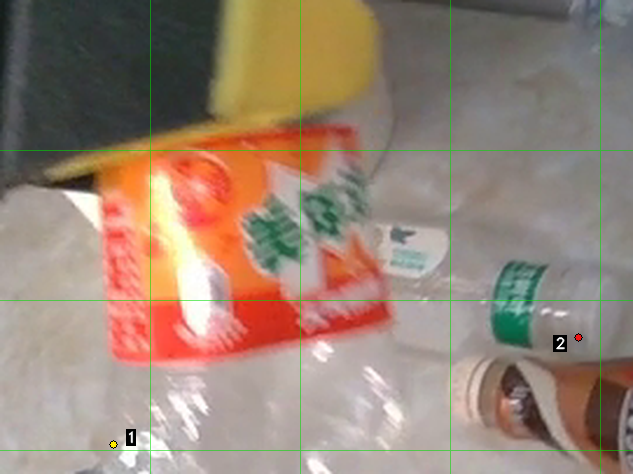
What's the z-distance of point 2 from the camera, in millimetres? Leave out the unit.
406
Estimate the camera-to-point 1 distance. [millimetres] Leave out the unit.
508
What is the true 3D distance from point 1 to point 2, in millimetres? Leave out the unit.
261
